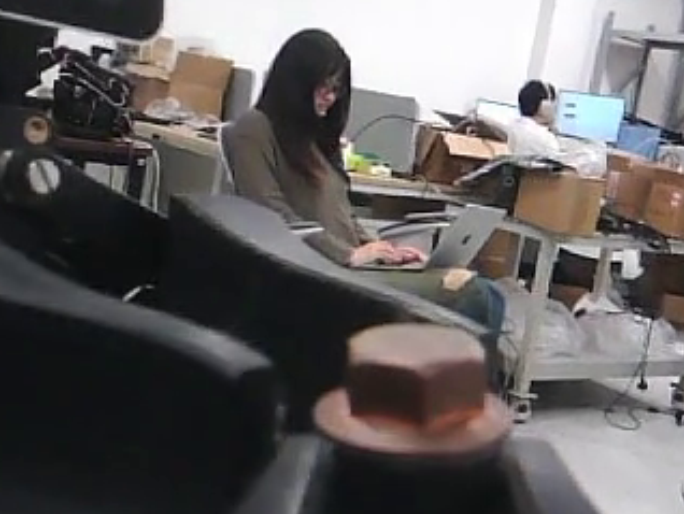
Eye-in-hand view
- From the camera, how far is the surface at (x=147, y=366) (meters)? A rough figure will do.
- 0.12 m, roughly.
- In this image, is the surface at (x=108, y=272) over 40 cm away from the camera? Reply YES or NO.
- NO
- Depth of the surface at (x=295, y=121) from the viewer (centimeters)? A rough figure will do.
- About 296 cm.
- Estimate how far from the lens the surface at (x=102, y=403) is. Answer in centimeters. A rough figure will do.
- I'd say 13 cm.
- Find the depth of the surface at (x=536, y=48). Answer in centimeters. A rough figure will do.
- Its depth is about 625 cm.
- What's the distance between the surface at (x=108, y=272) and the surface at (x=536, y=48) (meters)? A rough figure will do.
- ~6.29 m
